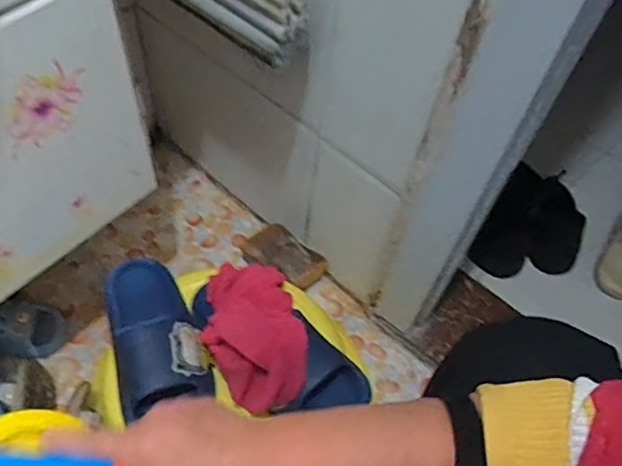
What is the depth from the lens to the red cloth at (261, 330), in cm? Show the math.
Edges: (224, 263), (284, 407)
Physical span across the view ≈ 19.7 cm
Span in pixels = sqrt((284 - 224)^2 + (407 - 263)^2) = 156 px
Focal length ≈ 550 px
Depth = focal length * physical span / span in pixels = 550 * 19.7 / 156 = 69.5 cm
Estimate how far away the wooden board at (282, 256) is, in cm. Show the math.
Edges: (239, 238), (321, 278)
Physical span across the view ≈ 15.9 cm
Span in pixels = sqrt((321 - 239)^2 + (278 - 238)^2) = 91 px
Depth = focal length * physical span / span in pixels = 550 * 15.9 / 91 = 96.1 cm
